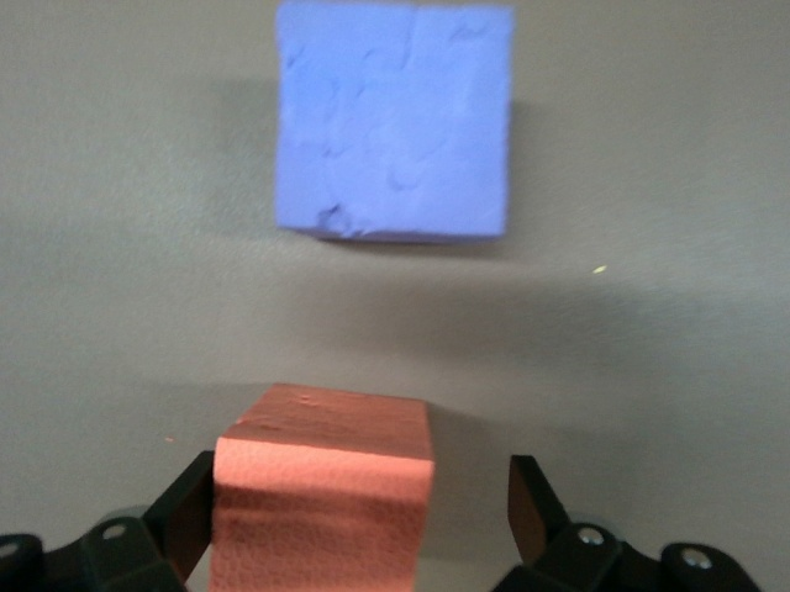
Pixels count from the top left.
**Question:** What planar move lines the claw up with the purple cube near (393,117), no forward motion? Answer in mm. Return JSON. Count right and up as positive.
**Answer:** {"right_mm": 9, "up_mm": 113}

**Question:** How far is the orange block near (325,495) from the end effector fingertips? Answer in mm. Return JSON.
**Answer:** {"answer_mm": 37}

